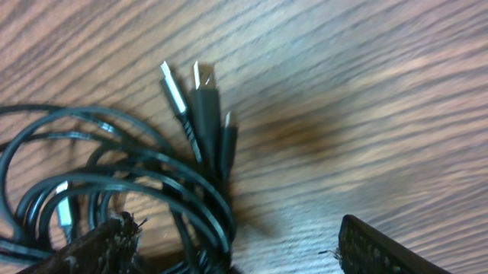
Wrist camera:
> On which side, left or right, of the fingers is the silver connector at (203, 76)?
left
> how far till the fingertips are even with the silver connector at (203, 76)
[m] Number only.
0.066
